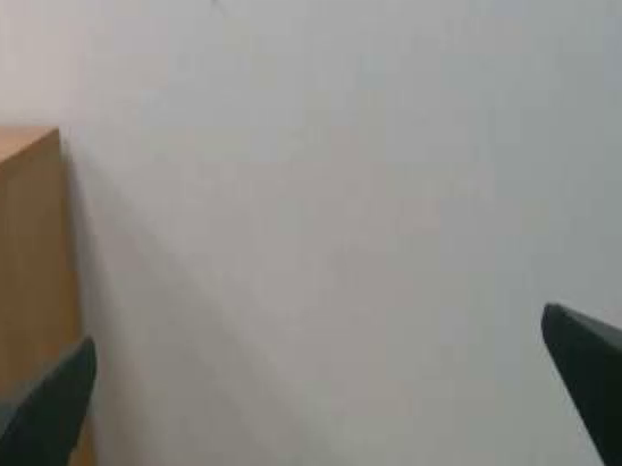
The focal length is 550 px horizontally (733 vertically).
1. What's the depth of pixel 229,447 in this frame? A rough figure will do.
I'd estimate 72 centimeters.
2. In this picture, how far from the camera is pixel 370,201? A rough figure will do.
The depth is 64 centimeters.
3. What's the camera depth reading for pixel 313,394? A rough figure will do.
Roughly 70 centimeters from the viewpoint.
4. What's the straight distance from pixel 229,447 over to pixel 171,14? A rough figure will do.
Straight line: 41 centimeters.
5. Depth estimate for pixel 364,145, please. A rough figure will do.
Around 63 centimeters.
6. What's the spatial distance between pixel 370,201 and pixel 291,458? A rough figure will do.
Just about 28 centimeters.
